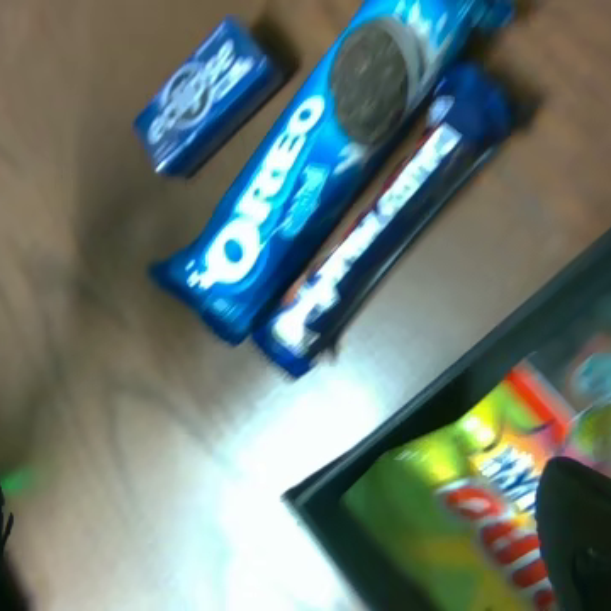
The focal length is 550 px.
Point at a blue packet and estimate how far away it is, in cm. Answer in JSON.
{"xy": [309, 168], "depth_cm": 22.2}
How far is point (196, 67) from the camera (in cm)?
27.0
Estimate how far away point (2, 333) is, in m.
0.380
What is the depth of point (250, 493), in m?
0.280
